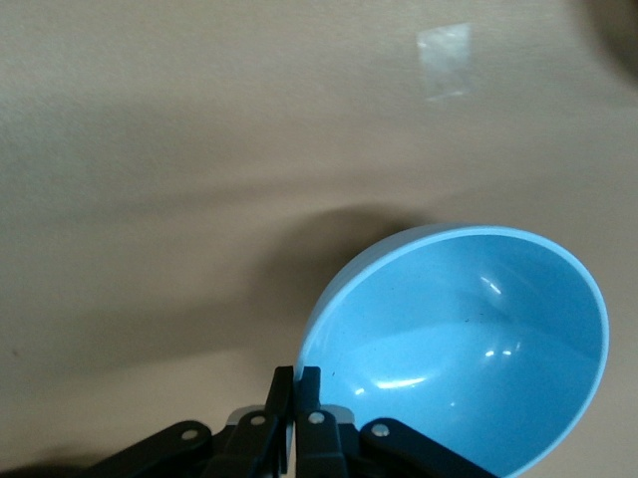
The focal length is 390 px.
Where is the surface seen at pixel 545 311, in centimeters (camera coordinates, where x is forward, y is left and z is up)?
(16.9, -9.9, -3.0)

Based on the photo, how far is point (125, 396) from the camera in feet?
0.699

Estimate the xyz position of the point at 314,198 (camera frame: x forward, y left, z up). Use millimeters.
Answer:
(190, 4, 22)

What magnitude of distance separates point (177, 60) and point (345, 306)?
0.423 feet

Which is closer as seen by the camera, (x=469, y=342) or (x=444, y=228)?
(x=444, y=228)

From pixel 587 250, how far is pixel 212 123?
0.226m

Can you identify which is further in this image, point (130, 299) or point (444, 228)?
point (130, 299)

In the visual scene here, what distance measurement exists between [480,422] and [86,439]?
21.7 cm

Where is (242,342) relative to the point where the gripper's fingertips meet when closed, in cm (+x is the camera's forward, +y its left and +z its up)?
(4.8, 3.3, 0.8)

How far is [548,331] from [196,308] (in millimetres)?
169

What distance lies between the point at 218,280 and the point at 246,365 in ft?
0.185

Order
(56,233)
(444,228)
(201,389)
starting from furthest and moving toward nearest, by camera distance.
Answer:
(201,389) > (56,233) > (444,228)

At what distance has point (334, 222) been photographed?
196 millimetres

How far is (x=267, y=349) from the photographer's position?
217mm

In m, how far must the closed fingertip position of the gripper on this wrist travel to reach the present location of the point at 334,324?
0.034

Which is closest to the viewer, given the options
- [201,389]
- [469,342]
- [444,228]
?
[444,228]

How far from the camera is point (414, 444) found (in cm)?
10.2

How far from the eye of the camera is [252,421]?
0.383ft

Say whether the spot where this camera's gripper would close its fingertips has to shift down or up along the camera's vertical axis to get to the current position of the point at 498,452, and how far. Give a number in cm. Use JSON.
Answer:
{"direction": "down", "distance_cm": 3.6}

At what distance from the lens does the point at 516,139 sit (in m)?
0.199

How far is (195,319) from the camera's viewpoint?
0.665 feet

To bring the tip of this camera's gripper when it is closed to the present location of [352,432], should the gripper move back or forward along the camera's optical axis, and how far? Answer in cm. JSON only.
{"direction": "back", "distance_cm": 4.7}

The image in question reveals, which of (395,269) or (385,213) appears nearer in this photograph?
(395,269)

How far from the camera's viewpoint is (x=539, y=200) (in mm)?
214

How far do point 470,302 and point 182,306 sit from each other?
0.474ft

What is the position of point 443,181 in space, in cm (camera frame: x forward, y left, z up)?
(19.9, -6.2, 3.2)

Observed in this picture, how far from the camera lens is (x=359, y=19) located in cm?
16.5
